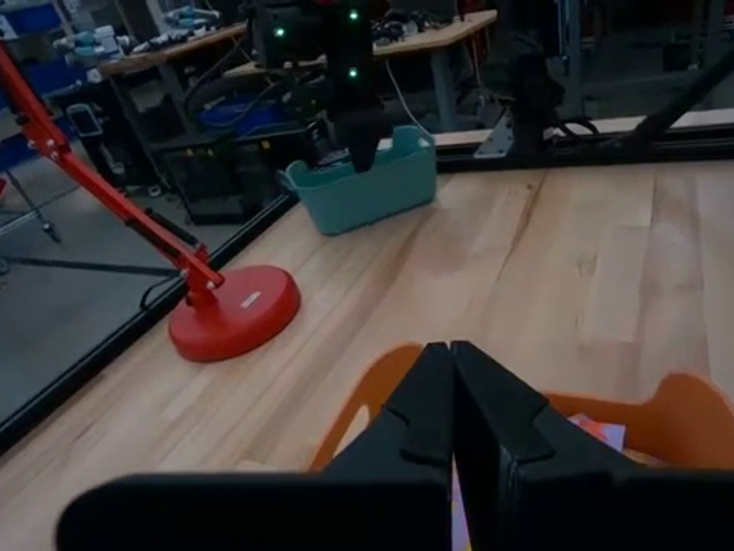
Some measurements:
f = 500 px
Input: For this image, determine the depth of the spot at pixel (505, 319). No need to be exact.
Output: 18 in or so.
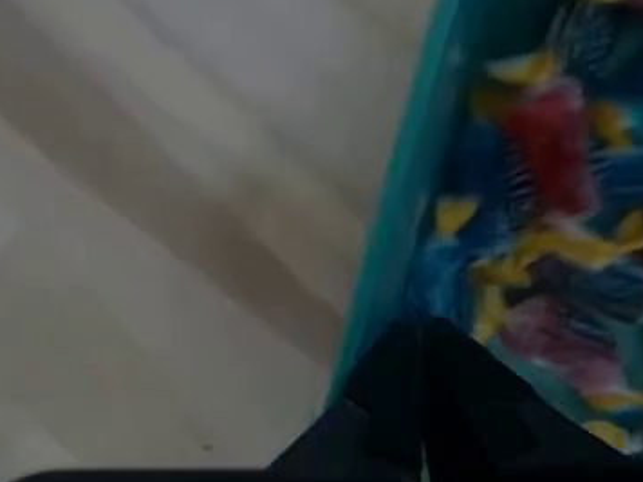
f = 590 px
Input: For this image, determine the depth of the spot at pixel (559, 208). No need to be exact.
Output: 5 in or so.
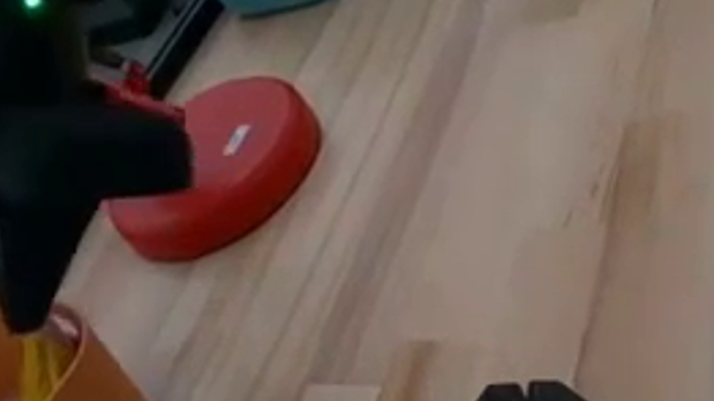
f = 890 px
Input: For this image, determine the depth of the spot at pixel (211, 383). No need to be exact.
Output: 18 in or so.
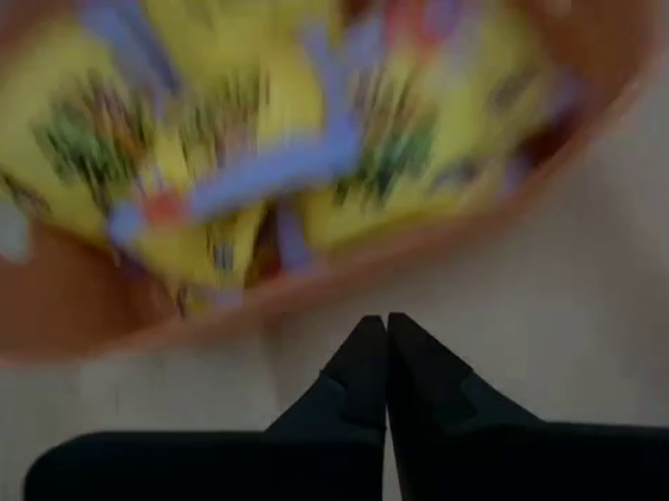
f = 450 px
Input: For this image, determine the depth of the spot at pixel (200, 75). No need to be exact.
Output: 6 in or so.
